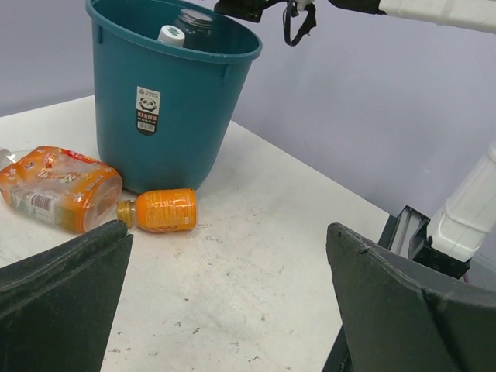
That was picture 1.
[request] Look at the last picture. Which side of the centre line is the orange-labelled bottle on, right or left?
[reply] left
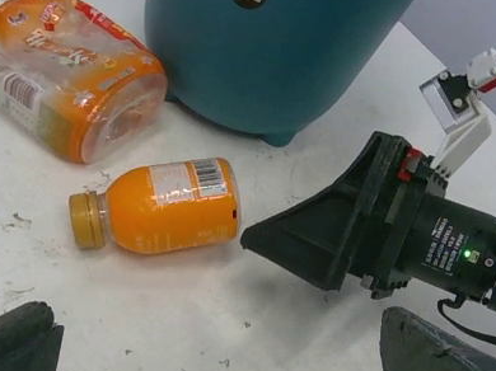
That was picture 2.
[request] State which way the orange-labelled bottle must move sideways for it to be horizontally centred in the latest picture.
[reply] right
